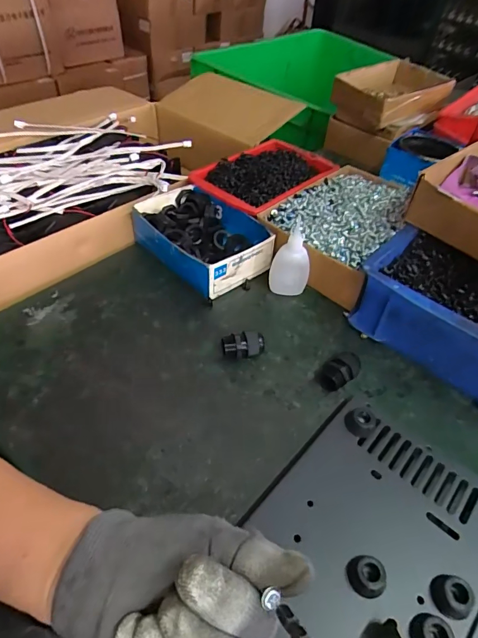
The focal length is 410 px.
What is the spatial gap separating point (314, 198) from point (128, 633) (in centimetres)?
49.6

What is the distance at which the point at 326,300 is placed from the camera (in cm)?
48.9

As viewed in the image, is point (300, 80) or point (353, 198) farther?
point (300, 80)

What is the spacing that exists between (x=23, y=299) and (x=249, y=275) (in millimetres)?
262

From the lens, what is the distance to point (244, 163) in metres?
0.598

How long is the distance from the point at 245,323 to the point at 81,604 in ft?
0.999

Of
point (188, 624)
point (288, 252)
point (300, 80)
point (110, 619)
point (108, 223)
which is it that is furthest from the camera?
point (300, 80)

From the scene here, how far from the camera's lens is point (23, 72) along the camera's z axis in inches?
74.92

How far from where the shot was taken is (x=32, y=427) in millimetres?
354

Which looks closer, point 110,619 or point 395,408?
point 110,619

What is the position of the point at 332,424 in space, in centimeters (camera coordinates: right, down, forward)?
(8.3, 9.4, 36.4)

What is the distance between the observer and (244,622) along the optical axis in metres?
0.175

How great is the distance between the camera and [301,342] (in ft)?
1.450

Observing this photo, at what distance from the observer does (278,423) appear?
0.376m

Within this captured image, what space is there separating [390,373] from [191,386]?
203 millimetres

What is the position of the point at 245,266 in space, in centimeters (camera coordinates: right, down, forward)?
(0.8, -6.2, 48.1)

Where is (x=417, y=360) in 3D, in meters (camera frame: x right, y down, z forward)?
(0.185, 0.042, 0.423)

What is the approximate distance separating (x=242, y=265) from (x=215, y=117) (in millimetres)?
424

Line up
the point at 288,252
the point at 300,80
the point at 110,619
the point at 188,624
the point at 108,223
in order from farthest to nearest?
the point at 300,80, the point at 108,223, the point at 288,252, the point at 110,619, the point at 188,624

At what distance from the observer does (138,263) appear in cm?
52.7

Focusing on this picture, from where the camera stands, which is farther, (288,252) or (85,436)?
(288,252)

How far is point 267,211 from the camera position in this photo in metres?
0.513

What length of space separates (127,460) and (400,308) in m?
0.286
